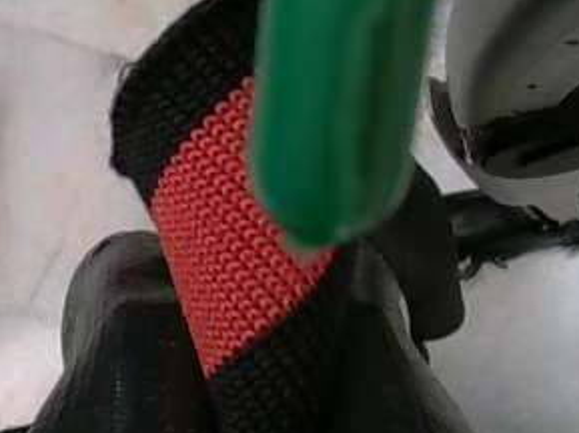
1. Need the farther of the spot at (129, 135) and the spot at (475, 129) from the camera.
spot at (475, 129)
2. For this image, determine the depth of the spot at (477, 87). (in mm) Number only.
410
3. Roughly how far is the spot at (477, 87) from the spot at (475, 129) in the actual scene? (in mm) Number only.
51
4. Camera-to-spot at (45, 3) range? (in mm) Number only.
986
